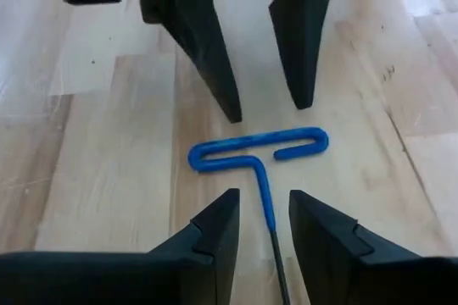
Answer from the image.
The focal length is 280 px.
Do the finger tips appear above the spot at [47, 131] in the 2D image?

no

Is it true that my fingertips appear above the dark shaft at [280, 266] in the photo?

yes

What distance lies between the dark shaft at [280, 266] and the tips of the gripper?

0.038 m

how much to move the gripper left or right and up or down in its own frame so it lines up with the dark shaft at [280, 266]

right 0.009 m and down 0.037 m

